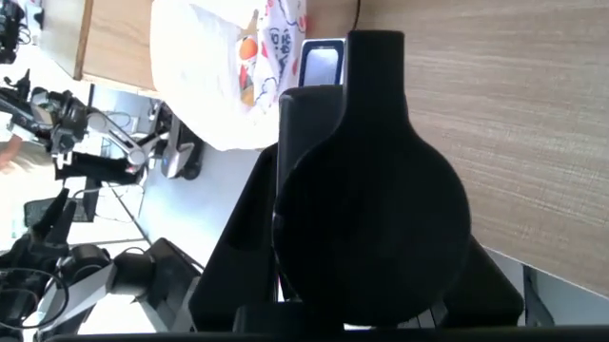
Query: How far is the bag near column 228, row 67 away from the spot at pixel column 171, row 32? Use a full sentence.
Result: distance from the bag near column 228, row 67 to the spot at pixel column 171, row 32 is roughly 12.4 cm
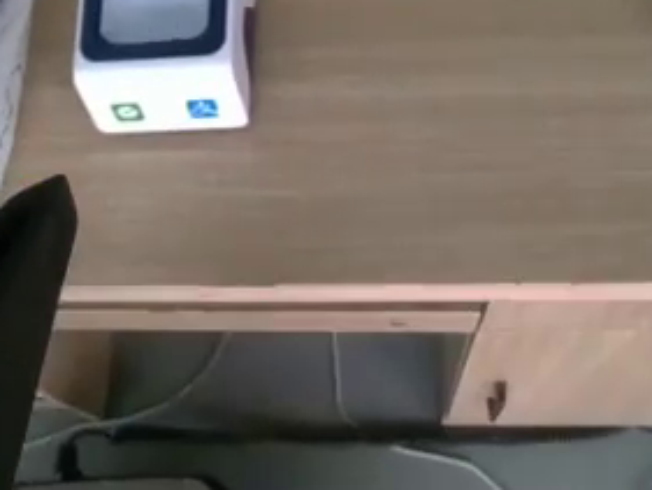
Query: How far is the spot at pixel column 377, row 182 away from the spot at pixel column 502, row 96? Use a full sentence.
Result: distance from the spot at pixel column 377, row 182 to the spot at pixel column 502, row 96 is roughly 9.4 cm
